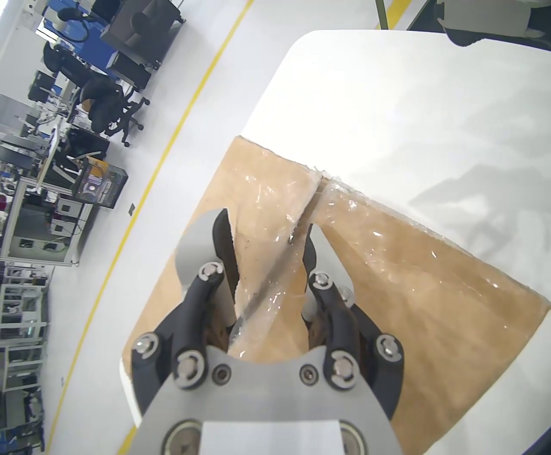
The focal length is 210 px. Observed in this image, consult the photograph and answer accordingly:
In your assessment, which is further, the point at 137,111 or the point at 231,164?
the point at 137,111

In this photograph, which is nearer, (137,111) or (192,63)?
(192,63)

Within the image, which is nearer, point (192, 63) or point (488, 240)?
point (488, 240)

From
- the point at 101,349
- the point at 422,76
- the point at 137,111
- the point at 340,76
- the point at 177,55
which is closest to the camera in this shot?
the point at 422,76

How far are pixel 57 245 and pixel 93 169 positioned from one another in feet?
4.391

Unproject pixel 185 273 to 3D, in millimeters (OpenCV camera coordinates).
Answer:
(-41, 22, 101)

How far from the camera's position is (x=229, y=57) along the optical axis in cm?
172.0

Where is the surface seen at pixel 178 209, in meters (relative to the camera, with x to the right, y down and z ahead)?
(-0.733, -0.162, 1.663)

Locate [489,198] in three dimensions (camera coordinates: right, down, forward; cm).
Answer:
(24.3, -3.4, 21.0)

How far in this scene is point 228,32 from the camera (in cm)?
182.3

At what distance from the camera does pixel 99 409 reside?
1804 millimetres

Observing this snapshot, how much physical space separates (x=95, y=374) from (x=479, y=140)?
310.8 centimetres

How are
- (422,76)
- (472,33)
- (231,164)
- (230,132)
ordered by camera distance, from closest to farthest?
(472,33)
(231,164)
(422,76)
(230,132)

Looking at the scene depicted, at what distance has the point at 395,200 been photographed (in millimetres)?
263

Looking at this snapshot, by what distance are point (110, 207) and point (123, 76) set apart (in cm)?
175.8

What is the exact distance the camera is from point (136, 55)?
2417 mm

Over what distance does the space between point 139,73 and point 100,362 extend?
349.2 centimetres

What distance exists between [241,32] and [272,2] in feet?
1.093

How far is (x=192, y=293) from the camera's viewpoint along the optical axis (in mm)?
84

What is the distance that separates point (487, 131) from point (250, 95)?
5.108 ft

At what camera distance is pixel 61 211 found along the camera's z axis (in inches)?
96.09

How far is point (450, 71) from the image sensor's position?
0.814ft

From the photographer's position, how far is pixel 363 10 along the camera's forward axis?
106.6 centimetres
